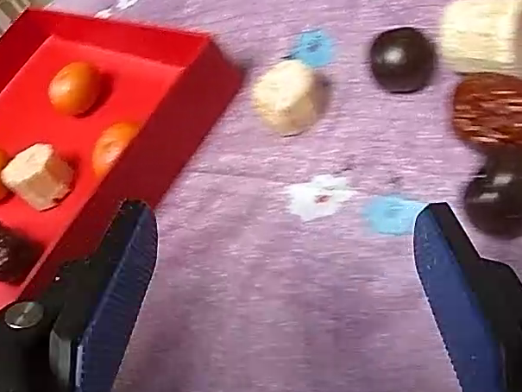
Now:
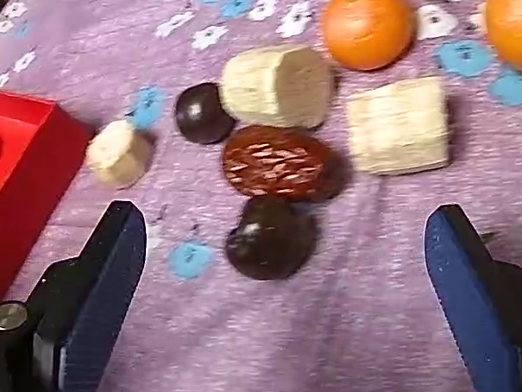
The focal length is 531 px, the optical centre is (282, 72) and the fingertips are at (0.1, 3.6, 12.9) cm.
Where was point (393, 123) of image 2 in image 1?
out of view
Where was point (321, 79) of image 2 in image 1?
out of view
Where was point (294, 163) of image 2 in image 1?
out of view
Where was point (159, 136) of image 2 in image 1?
[334, 82]
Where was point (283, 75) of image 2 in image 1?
[518, 24]
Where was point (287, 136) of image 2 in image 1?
out of view
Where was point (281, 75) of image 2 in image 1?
[517, 23]
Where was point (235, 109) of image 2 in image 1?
[457, 55]
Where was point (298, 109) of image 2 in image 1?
out of view
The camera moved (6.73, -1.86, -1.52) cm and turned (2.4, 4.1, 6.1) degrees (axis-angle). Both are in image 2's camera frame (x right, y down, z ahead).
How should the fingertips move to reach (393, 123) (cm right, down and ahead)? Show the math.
Same point in image 1: out of view, so can't triangulate
Estimated depth ~ 16.1 cm
Right of the camera = (x - centre x) * depth / focal length = (393 - 282) * 16.1 / 531 = 3.4 cm
Down from the camera = (y - centre y) * depth / focal length = (123 - 72) * 16.1 / 531 = 1.5 cm
From the fingertips = (right, down, depth) - fingertips = (3.4, 1.5, 16.1) - (0.1, 3.6, 12.9) = (3.3, -2.1, 3.2) cm
Between the fingers? no
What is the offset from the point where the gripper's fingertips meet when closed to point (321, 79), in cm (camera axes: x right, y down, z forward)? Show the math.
Same point in image 1: out of view, so can't triangulate
Estimated depth ~ 20.6 cm
Right of the camera = (x - centre x) * depth / focal length = (321 - 282) * 20.6 / 531 = 1.5 cm
Down from the camera = (y - centre y) * depth / focal length = (79 - 72) * 20.6 / 531 = 0.3 cm
From the fingertips = (right, down, depth) - fingertips = (1.5, 0.3, 20.6) - (0.1, 3.6, 12.9) = (1.4, -3.3, 7.7) cm
Between the fingers? no
